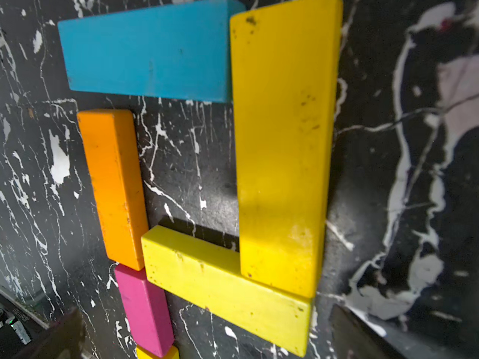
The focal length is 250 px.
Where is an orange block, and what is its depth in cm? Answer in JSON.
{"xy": [106, 125], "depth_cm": 12.6}
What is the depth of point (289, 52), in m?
0.071
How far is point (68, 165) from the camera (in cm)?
18.3
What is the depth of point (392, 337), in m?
0.098
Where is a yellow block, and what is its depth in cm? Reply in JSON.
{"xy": [287, 36], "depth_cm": 7.0}
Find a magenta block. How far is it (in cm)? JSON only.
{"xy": [144, 298], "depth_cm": 15.8}
